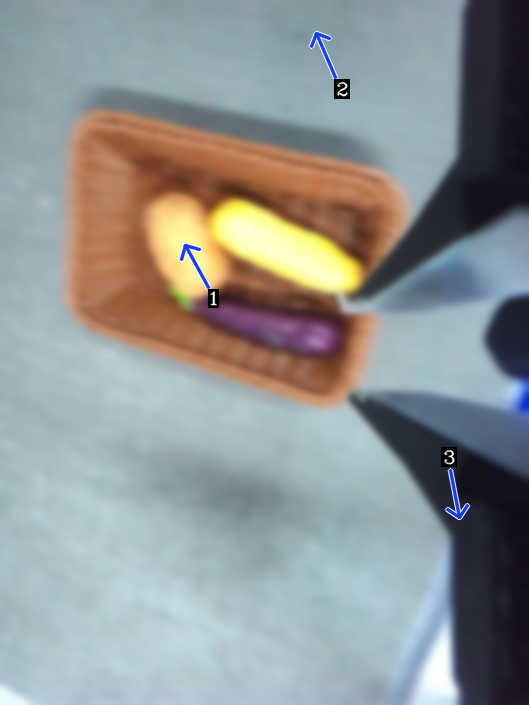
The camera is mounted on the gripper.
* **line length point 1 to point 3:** 38 centimetres
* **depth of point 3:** 6 centimetres
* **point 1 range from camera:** 41 centimetres
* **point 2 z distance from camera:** 40 centimetres
